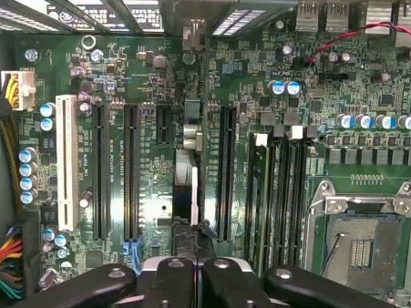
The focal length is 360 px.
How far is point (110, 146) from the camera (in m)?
0.234
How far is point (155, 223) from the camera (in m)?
0.240
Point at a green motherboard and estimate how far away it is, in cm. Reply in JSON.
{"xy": [258, 83], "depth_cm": 22.9}
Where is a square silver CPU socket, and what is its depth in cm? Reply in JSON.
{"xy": [363, 239], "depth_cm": 24.1}
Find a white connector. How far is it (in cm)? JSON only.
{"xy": [64, 165], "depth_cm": 22.4}
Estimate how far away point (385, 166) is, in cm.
23.6
